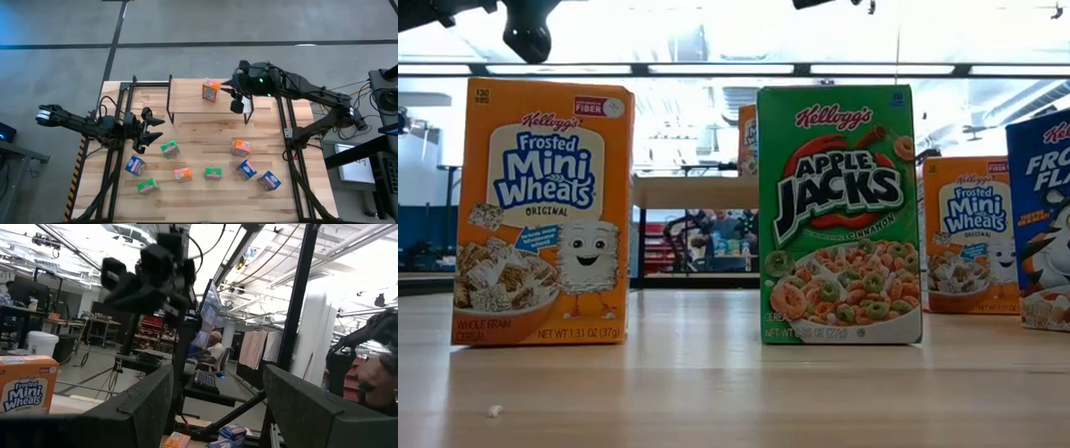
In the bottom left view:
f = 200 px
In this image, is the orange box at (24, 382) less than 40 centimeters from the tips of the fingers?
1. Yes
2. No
1
